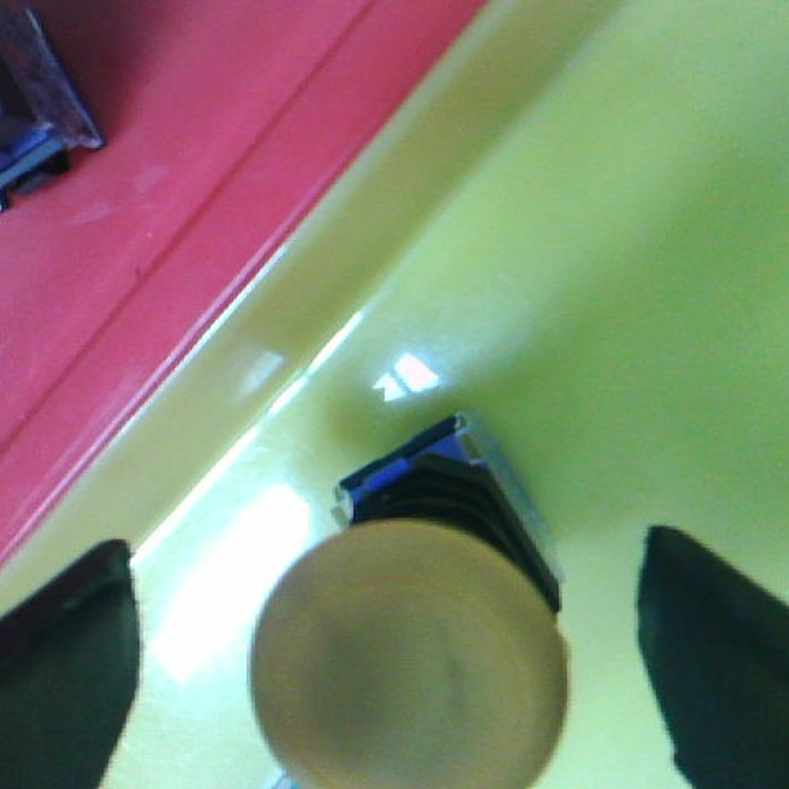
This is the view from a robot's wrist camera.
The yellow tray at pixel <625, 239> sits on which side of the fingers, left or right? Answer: right
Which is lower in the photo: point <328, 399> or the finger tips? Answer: the finger tips
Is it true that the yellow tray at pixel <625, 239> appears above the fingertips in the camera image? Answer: yes
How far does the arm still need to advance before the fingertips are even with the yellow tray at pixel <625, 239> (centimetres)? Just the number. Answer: 6.0
